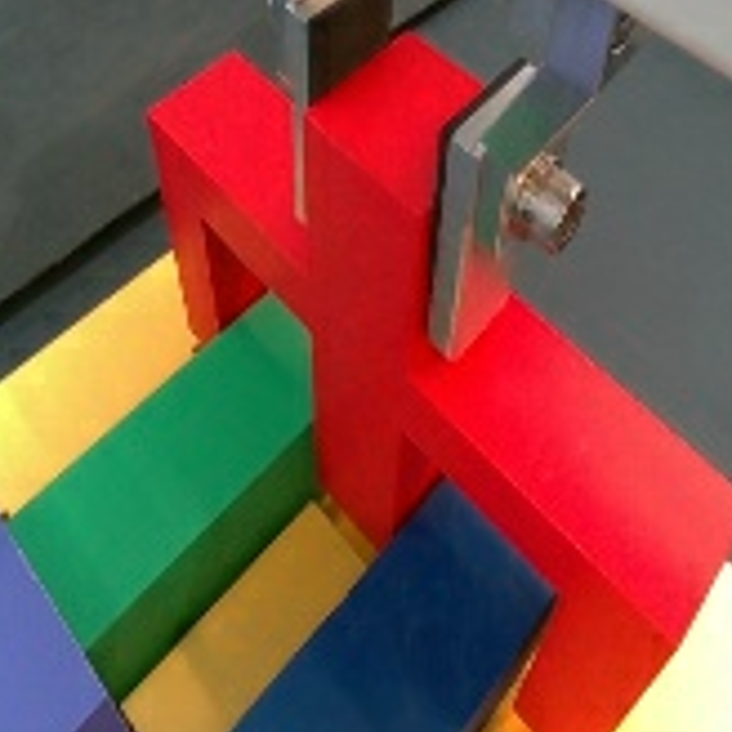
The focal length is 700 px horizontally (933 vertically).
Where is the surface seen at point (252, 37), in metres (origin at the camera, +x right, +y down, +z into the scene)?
(-0.062, -0.133, 0.380)

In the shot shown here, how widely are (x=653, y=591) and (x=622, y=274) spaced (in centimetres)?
24.6

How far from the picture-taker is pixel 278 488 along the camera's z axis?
0.20 meters

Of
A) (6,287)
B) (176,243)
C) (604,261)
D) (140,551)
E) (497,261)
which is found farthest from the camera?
(604,261)

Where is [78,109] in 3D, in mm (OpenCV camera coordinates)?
(-137, -91, 330)

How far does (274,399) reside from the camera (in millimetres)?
201

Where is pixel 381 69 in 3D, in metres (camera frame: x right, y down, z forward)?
(0.003, -0.044, 0.138)

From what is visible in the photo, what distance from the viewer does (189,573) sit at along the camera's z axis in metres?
0.18

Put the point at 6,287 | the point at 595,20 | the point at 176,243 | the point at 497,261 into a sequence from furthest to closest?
the point at 6,287 > the point at 176,243 > the point at 497,261 > the point at 595,20

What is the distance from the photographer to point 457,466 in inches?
5.77

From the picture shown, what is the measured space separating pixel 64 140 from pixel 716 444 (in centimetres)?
31.2

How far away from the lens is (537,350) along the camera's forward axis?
151 mm

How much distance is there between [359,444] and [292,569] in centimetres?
4.5

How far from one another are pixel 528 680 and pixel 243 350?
0.346 feet

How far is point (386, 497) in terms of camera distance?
0.18 m

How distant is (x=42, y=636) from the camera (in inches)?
4.54

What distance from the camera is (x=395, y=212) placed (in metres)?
0.12

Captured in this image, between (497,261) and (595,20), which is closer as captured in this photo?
(595,20)

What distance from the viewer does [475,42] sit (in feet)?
1.46

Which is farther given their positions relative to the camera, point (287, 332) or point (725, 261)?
point (725, 261)

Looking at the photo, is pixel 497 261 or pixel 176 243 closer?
pixel 497 261

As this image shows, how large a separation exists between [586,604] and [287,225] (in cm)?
9.0

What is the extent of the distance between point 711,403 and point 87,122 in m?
0.30
